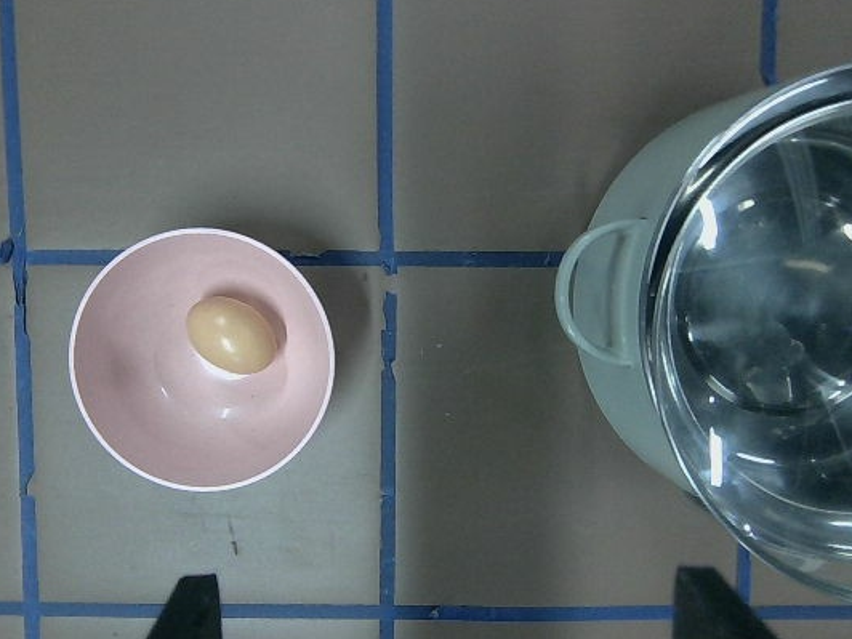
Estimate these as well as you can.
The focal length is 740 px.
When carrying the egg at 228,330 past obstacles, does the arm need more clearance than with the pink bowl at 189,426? no
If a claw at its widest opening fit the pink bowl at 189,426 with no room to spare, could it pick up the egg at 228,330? yes
